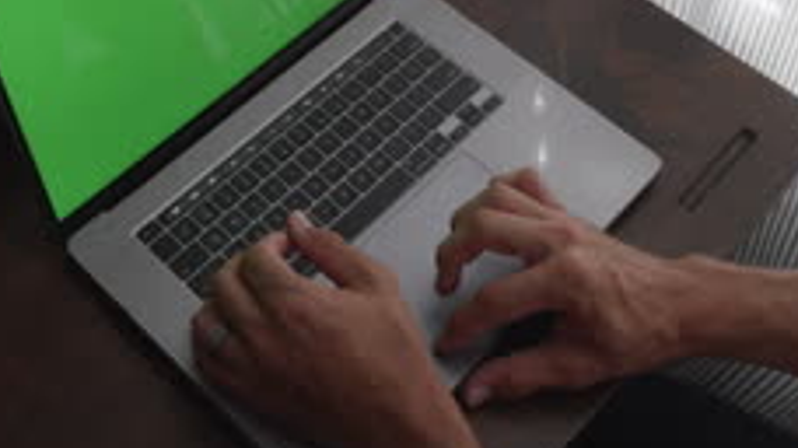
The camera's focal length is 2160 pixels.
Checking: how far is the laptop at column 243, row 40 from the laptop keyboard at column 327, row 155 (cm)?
10.0cm
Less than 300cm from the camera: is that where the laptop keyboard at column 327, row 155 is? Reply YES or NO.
YES
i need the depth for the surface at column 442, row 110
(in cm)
145.4cm
